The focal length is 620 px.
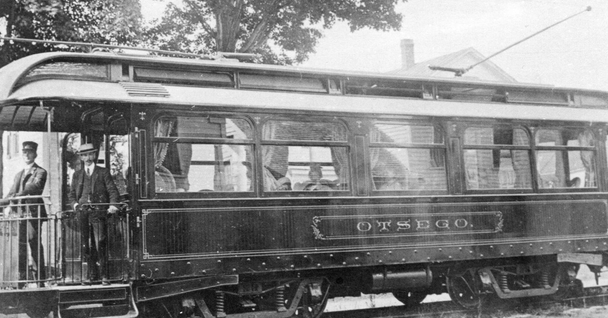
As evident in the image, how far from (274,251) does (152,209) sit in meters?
1.45

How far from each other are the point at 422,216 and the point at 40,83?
4.74 m

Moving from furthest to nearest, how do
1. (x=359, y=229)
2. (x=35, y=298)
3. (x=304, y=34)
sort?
1. (x=304, y=34)
2. (x=359, y=229)
3. (x=35, y=298)

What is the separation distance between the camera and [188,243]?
667 centimetres

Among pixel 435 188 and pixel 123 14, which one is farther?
pixel 123 14

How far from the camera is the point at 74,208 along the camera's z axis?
264 inches

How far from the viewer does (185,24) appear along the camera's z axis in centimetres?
1283

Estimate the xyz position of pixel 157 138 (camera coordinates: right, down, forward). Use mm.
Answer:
(-1569, -218, 6652)

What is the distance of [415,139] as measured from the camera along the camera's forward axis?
8037 millimetres

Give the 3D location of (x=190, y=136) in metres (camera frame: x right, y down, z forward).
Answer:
(-1.24, -0.24, 6.79)

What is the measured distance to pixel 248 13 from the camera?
13078 mm

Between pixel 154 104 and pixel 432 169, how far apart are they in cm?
364

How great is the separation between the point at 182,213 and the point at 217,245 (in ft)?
1.74

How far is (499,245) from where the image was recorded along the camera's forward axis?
27.6 feet

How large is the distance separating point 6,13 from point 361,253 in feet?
23.2

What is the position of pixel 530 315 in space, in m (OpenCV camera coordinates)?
(3.01, 2.09, 8.18)

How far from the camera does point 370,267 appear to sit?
25.9ft

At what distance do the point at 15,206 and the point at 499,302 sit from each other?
6564 millimetres

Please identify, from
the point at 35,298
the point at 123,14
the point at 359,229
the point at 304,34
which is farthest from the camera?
the point at 304,34

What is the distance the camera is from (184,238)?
665 centimetres

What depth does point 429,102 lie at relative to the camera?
826cm

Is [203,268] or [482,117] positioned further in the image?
[482,117]

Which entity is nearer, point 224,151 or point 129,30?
point 224,151
